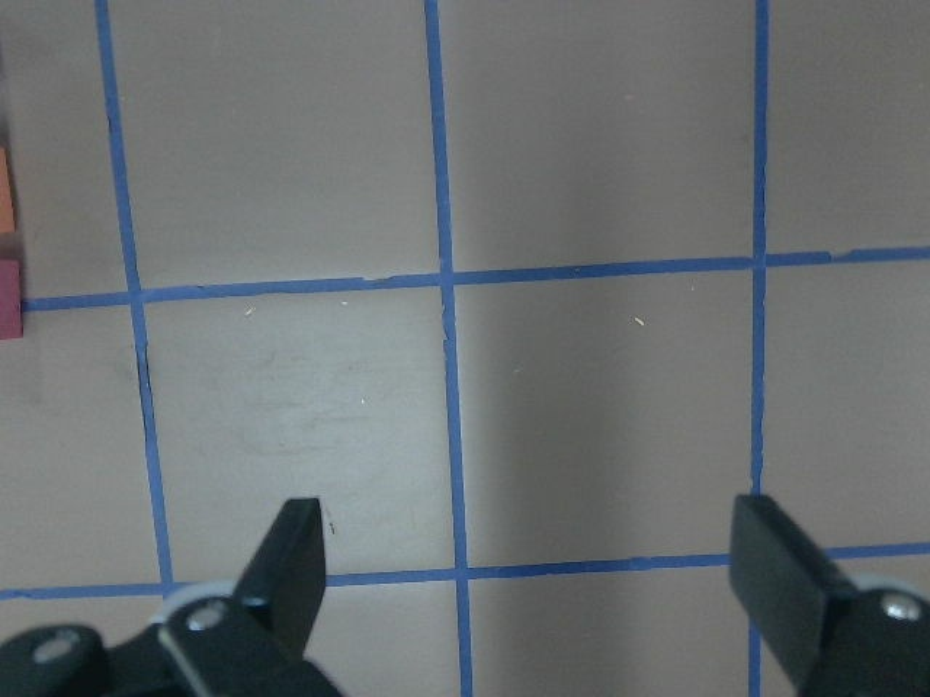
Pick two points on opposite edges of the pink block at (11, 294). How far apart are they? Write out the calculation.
Physical size ≈ 5.8 cm
Edges: (11, 260), (11, 337)
Apparent size = 337 − 260 = 77 px
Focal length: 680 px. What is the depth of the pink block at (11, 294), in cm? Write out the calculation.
Depth = focal length × physical size ÷ apparent size = 680 × 5.8 ÷ 77 = 51.2 cm
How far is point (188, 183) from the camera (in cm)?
50.8
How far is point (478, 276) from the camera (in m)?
0.518
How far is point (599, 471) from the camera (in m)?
0.540
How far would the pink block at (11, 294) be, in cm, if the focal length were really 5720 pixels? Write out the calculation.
Depth = focal length × physical size ÷ apparent size = 5720 × 5.8 ÷ 77 = 430.9 cm
